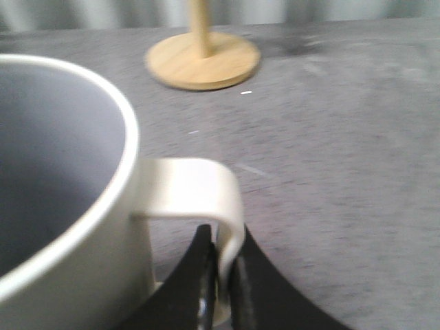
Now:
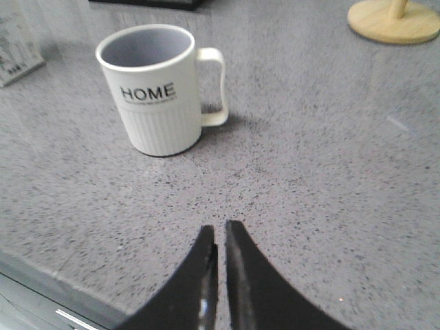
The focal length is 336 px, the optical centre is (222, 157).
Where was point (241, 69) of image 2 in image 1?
out of view
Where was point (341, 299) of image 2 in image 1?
out of view
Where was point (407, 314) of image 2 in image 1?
out of view
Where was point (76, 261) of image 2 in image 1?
out of view
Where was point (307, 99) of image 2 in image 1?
hidden
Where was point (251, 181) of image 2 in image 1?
out of view
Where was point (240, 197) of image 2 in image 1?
out of view
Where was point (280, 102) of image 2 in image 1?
hidden
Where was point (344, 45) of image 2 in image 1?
[147, 101]
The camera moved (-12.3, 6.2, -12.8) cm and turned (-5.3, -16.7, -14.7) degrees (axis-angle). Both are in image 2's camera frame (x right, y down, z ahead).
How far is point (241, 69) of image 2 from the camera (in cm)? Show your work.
In image 1: out of view, so can't triangulate
Depth by eye ≈ 43.5 cm
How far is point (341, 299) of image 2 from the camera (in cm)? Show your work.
In image 1: out of view, so can't triangulate
Depth by eye ≈ 21.5 cm
